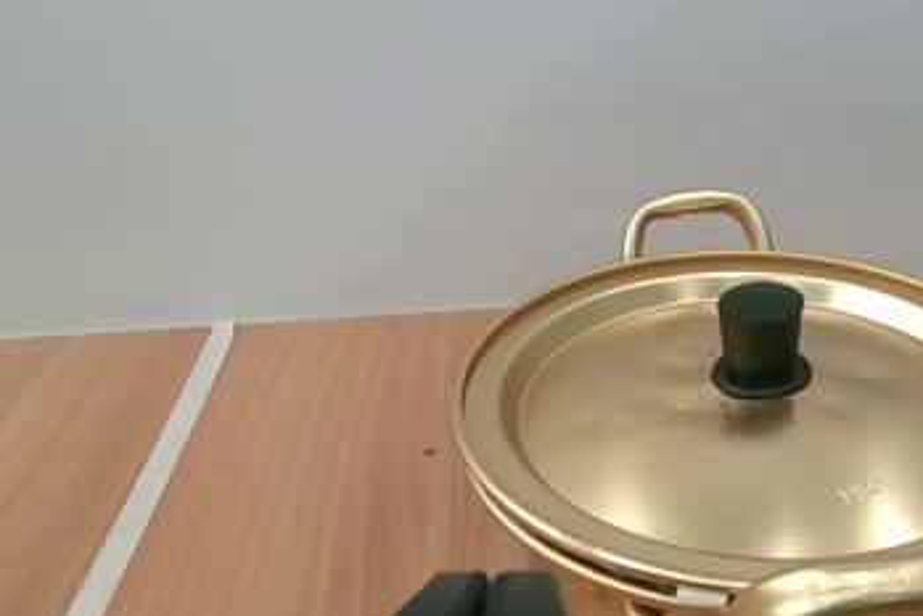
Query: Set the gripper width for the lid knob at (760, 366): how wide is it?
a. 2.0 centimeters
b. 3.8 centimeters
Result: a
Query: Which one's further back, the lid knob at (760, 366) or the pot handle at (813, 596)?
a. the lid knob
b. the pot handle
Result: a
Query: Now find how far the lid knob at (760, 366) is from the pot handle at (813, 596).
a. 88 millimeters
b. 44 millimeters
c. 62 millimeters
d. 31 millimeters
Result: a
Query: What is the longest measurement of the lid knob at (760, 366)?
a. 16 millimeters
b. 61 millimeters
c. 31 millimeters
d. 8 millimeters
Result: c
